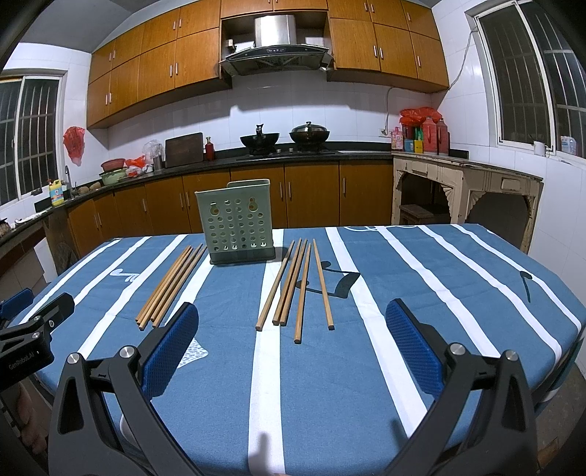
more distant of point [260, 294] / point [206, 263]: point [206, 263]
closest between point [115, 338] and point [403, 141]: point [115, 338]
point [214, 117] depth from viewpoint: 1.84 meters
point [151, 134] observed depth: 1.85 meters
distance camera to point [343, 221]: 1.64 meters
